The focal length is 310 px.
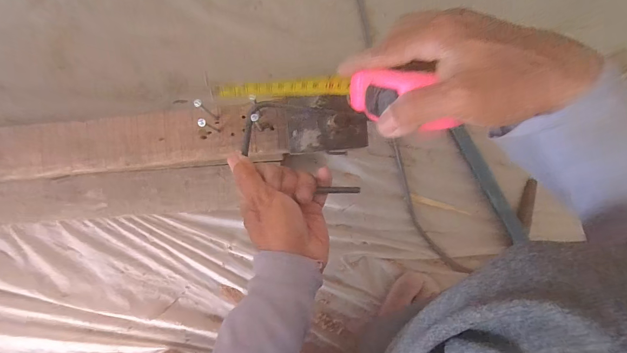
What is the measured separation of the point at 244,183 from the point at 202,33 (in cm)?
27.3

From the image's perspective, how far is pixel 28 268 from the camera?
17.48 inches

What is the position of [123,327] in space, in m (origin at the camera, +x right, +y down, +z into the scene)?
(-0.269, 0.214, 0.446)

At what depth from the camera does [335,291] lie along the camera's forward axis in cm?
46.1

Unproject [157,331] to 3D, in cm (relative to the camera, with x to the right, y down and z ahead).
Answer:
(-22.1, 22.0, 44.6)

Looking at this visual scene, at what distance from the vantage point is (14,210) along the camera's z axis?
1.325 feet

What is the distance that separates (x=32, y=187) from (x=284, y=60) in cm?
36.4

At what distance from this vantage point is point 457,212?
1.520ft

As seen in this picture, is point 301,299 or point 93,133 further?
point 93,133

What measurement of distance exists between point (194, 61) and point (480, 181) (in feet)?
1.450

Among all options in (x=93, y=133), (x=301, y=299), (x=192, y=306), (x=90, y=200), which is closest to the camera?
(x=301, y=299)

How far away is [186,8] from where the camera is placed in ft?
1.438

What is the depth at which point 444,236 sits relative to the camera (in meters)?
0.467

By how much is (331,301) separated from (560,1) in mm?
560

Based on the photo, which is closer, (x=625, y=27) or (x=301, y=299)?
(x=301, y=299)

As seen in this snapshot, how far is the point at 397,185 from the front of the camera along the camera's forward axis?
46.0 cm

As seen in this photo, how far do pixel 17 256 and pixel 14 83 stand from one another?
9.27 inches

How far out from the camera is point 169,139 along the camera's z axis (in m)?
0.363

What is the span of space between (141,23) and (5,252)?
36.7 centimetres

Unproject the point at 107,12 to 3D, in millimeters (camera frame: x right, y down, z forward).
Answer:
(-280, -223, 434)

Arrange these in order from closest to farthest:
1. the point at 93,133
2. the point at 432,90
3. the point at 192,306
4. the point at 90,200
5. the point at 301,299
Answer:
the point at 432,90 < the point at 301,299 < the point at 93,133 < the point at 90,200 < the point at 192,306

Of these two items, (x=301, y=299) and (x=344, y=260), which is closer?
(x=301, y=299)

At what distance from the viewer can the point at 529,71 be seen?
17.4cm
